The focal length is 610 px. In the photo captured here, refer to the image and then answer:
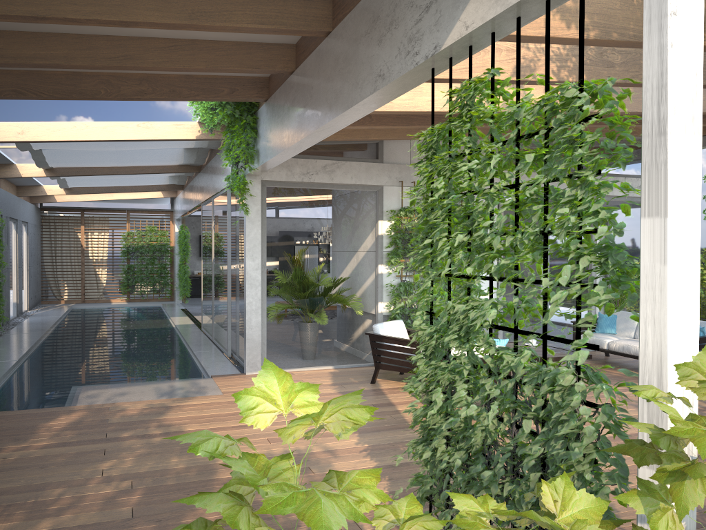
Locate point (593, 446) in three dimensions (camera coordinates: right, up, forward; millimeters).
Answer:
(891, -671, 2260)

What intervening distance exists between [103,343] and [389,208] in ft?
21.0

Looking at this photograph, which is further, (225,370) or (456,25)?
(225,370)

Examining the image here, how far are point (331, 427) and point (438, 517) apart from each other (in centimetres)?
267

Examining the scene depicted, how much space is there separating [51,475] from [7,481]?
0.94 feet

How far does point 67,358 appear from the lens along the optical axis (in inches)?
396

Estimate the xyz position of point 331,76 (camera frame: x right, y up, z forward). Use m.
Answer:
(-0.16, 1.48, 4.79)

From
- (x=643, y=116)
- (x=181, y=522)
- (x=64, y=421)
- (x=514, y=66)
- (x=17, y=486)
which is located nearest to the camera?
(x=643, y=116)

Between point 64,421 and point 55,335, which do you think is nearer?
point 64,421

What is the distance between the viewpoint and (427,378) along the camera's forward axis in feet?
11.8

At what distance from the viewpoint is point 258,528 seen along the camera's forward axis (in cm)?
85

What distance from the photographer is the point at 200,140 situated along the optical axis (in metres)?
9.42

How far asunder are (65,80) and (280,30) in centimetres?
284

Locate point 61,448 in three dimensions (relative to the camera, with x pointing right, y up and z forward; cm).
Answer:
(-248, -156, 520)

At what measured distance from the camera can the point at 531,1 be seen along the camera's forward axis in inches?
99.0

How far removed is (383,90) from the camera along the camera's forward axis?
3.92 meters

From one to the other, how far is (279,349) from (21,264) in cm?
1065

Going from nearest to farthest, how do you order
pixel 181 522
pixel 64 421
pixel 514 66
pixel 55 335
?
pixel 181 522, pixel 514 66, pixel 64 421, pixel 55 335

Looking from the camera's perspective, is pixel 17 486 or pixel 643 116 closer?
pixel 643 116

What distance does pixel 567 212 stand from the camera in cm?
229

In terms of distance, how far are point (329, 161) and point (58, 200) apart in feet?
42.6

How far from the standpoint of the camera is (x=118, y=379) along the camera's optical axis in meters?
8.39

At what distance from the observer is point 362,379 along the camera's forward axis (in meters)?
8.06
